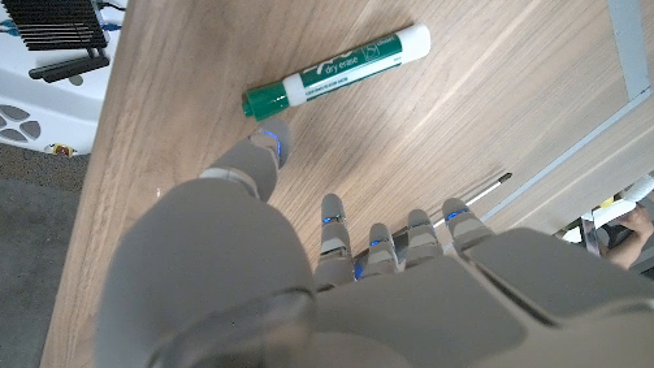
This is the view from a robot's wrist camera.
Operator: Is a marker in the frame? Write 1 for yes and 0 for no.
Robot: 1
Operator: Looking at this photo, what's the depth of the surface at [540, 79]?
Robot: The camera is 27.6 centimeters from the surface at [540, 79].
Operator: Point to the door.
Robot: I can't answer that: there isn't a door in the photo.
Operator: What's the distance to the surface at [397, 83] from the camera position?
Robot: Maybe 22.3 centimeters.
